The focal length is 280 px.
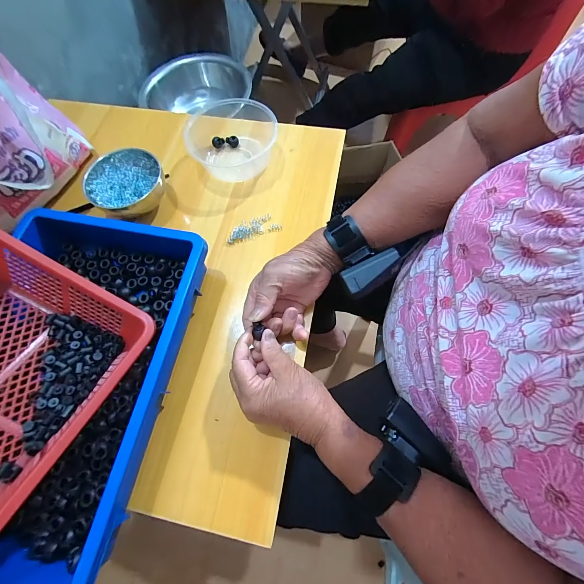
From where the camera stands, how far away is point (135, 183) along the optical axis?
1.422 feet

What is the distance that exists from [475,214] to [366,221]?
113 millimetres

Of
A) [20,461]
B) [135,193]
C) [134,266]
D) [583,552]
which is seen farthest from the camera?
[135,193]

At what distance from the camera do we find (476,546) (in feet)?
0.67

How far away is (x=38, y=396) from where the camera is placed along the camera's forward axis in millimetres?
309

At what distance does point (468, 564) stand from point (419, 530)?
3.3 centimetres

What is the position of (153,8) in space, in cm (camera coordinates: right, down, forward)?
(-46.2, -94.6, 94.7)

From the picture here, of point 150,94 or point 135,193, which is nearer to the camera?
point 135,193

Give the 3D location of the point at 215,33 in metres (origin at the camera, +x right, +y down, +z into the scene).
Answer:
(-0.324, -1.088, 1.195)

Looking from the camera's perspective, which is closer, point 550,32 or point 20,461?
point 20,461

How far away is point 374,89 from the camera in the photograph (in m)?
0.82

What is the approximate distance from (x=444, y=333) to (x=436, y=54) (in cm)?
82.8

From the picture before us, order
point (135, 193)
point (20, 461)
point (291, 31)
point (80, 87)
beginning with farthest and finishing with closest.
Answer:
point (291, 31)
point (80, 87)
point (135, 193)
point (20, 461)

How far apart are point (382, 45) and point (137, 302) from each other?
148.2 cm

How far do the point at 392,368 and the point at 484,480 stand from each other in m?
0.15

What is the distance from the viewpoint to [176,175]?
0.47 metres

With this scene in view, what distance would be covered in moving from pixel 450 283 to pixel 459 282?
0.056 ft

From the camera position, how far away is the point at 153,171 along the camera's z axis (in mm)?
444

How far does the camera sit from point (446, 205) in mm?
299

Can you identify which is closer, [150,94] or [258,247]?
[258,247]

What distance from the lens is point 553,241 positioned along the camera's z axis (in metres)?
0.17

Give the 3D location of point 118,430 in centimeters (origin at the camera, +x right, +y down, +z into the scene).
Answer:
(-19.4, 15.5, 31.8)

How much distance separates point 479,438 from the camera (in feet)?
0.66
